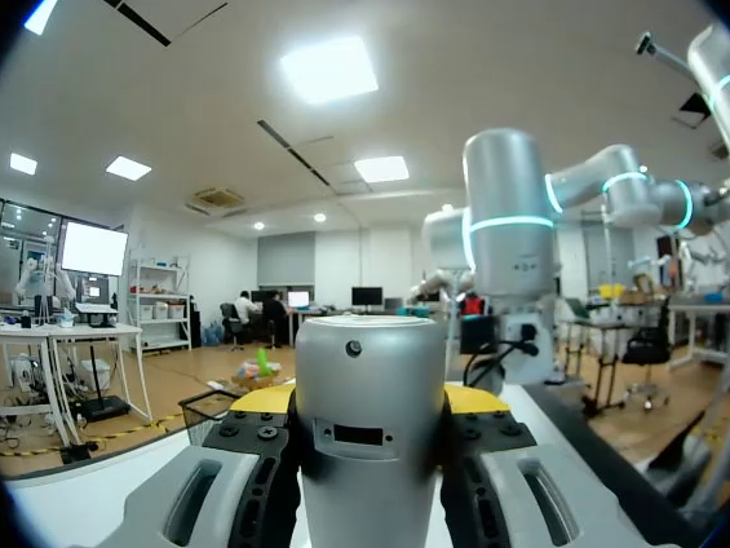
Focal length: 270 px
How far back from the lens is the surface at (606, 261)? about 3.42 m
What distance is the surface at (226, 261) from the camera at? about 5.25 m
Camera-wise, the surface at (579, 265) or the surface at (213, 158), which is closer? the surface at (213, 158)
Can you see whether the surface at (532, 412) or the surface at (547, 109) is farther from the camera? the surface at (547, 109)
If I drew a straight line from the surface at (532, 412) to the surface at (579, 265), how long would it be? about 5.21 m
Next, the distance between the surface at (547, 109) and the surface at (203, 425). about 3.02 m
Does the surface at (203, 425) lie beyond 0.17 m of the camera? yes
